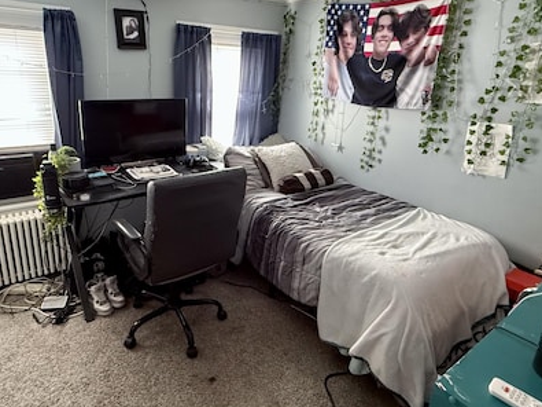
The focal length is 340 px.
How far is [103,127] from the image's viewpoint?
232 cm

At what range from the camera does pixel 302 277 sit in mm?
2204

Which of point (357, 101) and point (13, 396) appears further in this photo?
point (357, 101)

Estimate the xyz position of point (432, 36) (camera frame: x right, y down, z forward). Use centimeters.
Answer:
(115, -122, 250)

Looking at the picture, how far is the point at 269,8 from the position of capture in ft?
10.9

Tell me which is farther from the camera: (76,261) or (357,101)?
(357,101)

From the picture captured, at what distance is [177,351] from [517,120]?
100 inches

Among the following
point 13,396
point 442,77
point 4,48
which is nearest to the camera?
point 13,396

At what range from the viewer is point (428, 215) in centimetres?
268

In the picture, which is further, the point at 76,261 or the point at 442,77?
the point at 442,77

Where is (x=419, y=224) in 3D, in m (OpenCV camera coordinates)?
(1.01, 0.13, 2.50)

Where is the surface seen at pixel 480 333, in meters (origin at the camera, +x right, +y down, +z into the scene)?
(1.11, 0.68, 2.03)

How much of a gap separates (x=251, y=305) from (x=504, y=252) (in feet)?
5.51

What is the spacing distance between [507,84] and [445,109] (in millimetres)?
390

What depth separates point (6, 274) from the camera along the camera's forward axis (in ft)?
7.43

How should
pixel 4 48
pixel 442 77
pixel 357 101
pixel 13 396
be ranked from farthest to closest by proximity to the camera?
pixel 357 101 > pixel 442 77 > pixel 4 48 > pixel 13 396

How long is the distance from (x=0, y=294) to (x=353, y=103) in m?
3.15

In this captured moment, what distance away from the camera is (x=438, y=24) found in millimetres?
2461

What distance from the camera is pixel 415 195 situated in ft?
9.59

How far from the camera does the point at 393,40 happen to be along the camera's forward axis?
2710mm

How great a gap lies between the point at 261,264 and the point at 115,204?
131cm

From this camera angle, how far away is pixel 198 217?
1.77 metres

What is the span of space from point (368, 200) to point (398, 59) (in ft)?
3.72
